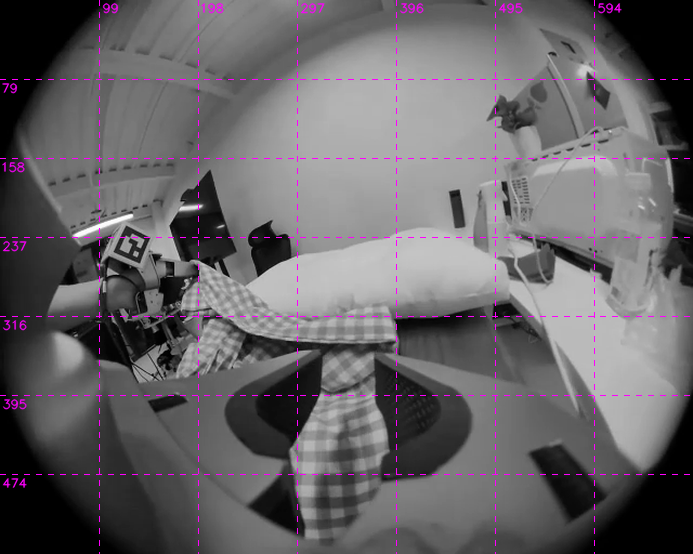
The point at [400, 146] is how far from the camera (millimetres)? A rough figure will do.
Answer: 818 millimetres
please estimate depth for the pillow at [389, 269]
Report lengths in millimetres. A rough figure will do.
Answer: 240 millimetres
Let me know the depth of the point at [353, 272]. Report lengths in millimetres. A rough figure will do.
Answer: 279 millimetres
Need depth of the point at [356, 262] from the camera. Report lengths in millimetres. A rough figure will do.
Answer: 328 millimetres
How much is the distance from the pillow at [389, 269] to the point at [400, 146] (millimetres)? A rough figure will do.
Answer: 1011 millimetres
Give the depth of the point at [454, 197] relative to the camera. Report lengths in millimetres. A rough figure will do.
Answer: 765 millimetres
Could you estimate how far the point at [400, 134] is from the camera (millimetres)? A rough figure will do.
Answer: 786 millimetres
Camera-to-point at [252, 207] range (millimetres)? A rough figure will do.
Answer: 1347 millimetres
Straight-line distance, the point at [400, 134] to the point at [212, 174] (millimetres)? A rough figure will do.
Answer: 1996 millimetres
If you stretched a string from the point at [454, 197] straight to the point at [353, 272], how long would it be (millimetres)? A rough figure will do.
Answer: 878 millimetres
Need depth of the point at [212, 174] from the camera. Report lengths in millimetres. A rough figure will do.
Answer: 1369 millimetres
